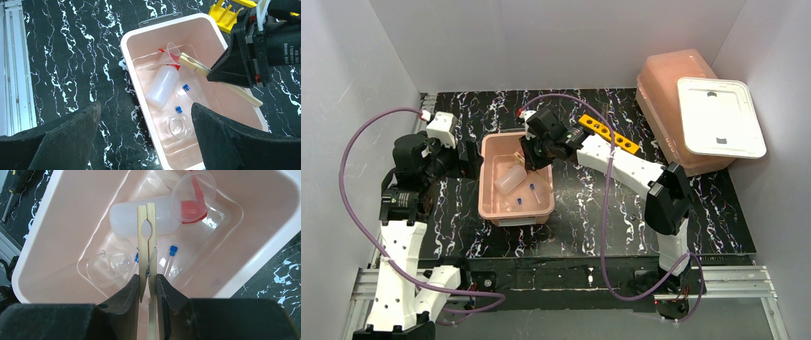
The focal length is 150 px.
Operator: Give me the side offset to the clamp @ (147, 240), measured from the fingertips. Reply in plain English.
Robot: The arm's lateral step to align the jaws with the clamp @ (147, 240) is 0.5 cm to the right.
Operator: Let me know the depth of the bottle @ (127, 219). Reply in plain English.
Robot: Looking through the camera, the bottle @ (127, 219) is about 24.1 cm away.
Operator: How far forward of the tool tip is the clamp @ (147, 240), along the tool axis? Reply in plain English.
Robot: The fingertips would draw even with the clamp @ (147, 240) after a forward move of 1.5 cm.
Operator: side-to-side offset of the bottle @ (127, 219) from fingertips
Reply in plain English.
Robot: To line the gripper up with the bottle @ (127, 219), it needs to move 2.7 cm to the left.
